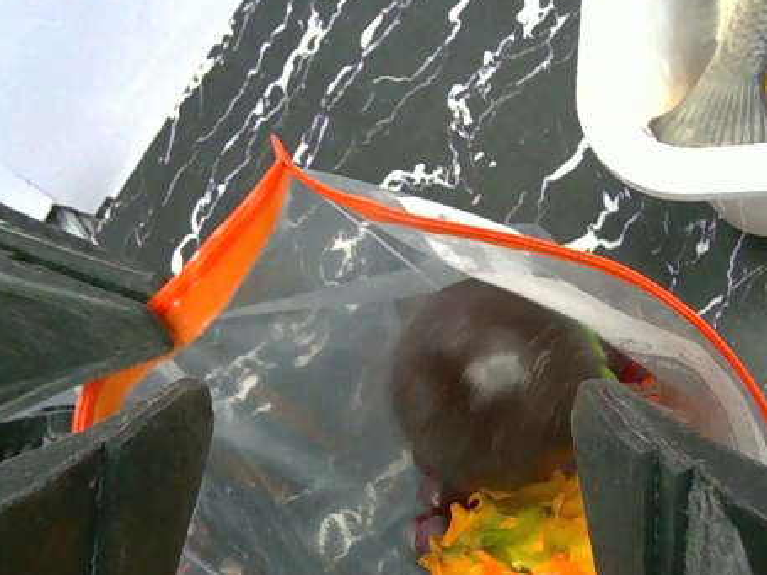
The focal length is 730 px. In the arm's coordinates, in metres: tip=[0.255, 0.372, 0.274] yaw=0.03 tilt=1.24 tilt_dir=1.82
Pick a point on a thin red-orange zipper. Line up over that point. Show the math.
Thin red-orange zipper: at (221, 243)
Going straight down, the gripper lands at: (535, 433)
Error right in the picture ≈ -0.030 m
Error up in the picture ≈ 0.033 m
Picture right, in the arm's axes = (cos(yaw), sin(yaw)) = (cos(0.03), sin(0.03)) = (1.000, 0.030)
Picture up, in the arm's axes = (-sin(yaw), cos(yaw)) = (-0.030, 1.000)
Move = error right × picture right + error up × picture up = -0.030 × (1.000, 0.030) + 0.033 × (-0.030, 1.000) = (-0.031, 0.032) m
New position = tip + move = (0.255, 0.372) + (-0.031, 0.032) = (0.224, 0.404) m
Length of the move = √((-0.031)² + 0.032²) = 0.045 m
Lined up to begin with (within 0.02 m)? 0.045 ≥ 0.02, so no
